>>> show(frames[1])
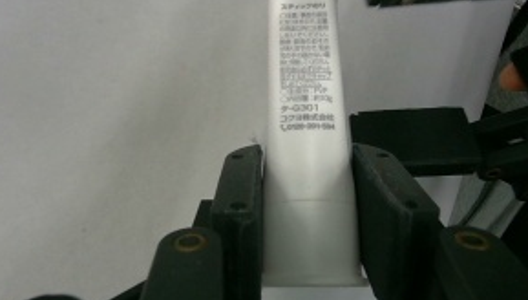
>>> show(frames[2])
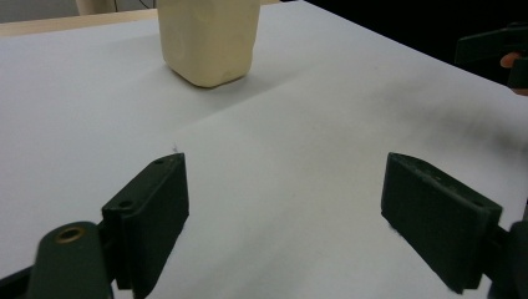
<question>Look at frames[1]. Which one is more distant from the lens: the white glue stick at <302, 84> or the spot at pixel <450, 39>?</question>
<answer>That would be the spot at pixel <450, 39>.</answer>
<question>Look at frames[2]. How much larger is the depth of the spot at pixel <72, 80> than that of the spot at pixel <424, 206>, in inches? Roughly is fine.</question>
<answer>About 8 in further away.</answer>
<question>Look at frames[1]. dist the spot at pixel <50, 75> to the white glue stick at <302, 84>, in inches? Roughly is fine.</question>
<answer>My estimate is 5 in.</answer>
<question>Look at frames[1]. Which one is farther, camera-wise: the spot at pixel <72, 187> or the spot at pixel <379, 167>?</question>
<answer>The spot at pixel <72, 187> is the farther one.</answer>
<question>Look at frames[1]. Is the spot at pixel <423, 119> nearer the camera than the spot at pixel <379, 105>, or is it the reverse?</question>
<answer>Going with the spot at pixel <423, 119>.</answer>
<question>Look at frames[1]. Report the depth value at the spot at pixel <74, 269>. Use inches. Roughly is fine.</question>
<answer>I'd estimate 6 in.</answer>
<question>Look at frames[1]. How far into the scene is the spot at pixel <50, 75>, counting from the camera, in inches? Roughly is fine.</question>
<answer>The depth is 7 in.</answer>
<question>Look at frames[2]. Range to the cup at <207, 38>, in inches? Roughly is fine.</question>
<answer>10 in.</answer>
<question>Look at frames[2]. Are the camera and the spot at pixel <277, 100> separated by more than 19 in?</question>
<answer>No</answer>
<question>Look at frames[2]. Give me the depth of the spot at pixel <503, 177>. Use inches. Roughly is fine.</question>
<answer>That's 11 in.</answer>
